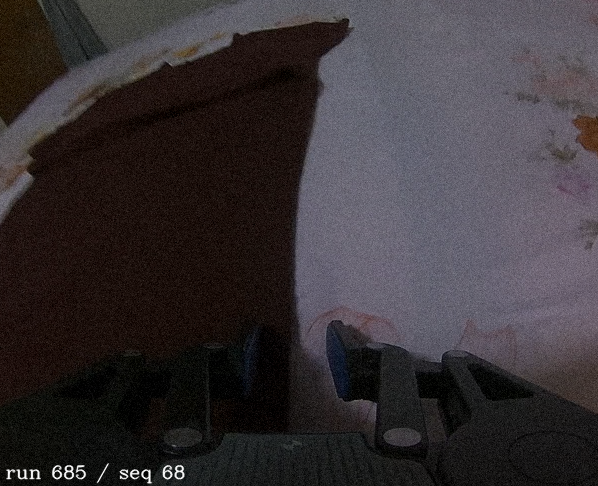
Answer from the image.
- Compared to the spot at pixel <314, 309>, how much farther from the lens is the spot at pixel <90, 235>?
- 8.8 cm
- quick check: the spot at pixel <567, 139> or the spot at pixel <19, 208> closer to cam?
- the spot at pixel <567, 139>
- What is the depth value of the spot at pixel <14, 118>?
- 200.0 cm
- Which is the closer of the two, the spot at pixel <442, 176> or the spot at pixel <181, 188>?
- the spot at pixel <442, 176>
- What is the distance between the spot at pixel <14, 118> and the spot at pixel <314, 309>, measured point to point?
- 290.4 cm
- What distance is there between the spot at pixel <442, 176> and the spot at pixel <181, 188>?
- 17.2 cm
